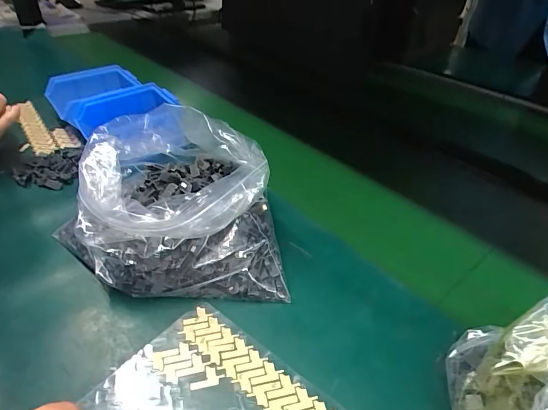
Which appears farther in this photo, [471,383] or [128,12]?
[128,12]

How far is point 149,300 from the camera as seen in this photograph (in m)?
0.362

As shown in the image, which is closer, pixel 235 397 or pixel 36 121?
pixel 235 397

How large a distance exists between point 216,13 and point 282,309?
127.5 centimetres

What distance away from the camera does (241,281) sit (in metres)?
0.359

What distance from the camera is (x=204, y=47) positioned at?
3.219ft

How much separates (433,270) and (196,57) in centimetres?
82.3

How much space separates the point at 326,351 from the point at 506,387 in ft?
0.440

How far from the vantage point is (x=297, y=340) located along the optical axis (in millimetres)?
336

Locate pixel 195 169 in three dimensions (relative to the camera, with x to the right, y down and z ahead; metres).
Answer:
(-0.090, -0.041, 0.433)

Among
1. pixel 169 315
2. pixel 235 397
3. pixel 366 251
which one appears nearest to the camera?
pixel 235 397

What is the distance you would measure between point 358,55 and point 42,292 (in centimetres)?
91.3

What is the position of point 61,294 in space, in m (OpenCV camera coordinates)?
(-0.210, 0.088, 0.373)

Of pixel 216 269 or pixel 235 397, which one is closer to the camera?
pixel 235 397

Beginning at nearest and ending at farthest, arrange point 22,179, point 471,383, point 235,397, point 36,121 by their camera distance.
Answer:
point 471,383, point 235,397, point 22,179, point 36,121

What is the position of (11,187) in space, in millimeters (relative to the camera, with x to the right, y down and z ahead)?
(-346, -23, 499)

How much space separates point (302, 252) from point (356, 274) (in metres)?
0.062

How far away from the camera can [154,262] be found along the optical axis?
0.348 metres

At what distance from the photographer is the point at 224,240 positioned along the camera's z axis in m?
0.371

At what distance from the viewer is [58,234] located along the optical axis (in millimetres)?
425

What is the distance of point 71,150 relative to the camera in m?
0.566

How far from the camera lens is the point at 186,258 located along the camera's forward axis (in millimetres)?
364

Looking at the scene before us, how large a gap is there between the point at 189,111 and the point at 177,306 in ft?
0.691
